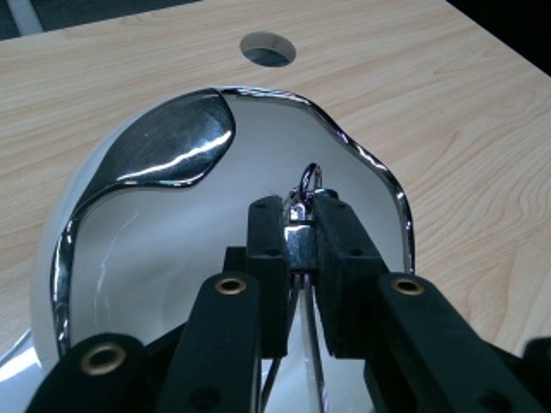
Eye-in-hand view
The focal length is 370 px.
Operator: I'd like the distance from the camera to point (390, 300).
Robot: ~67 mm
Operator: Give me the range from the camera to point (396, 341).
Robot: ~63 mm
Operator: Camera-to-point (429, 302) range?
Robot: ~67 mm
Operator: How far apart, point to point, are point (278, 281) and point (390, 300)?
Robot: ~23 mm
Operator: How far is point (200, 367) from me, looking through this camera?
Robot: ~52 mm
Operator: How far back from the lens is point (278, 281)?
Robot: ~78 mm
